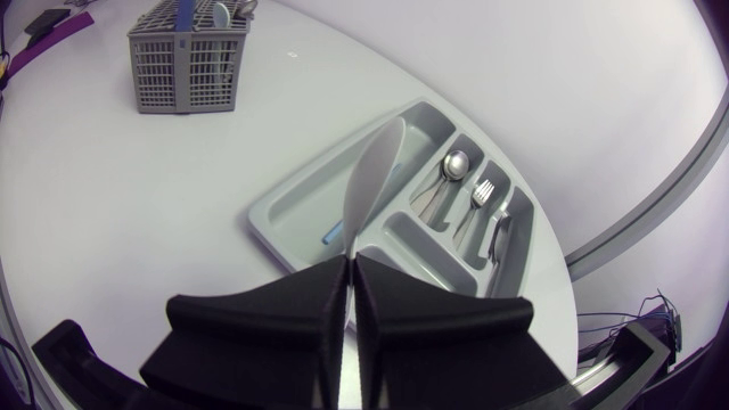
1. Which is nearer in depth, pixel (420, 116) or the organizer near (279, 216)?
The organizer near (279, 216)
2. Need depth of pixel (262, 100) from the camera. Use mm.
344 mm
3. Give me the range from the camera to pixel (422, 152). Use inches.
16.3 in
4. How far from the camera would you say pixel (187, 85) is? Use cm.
24.2 cm
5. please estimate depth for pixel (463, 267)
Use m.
0.245 m
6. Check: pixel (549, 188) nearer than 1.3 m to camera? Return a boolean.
True
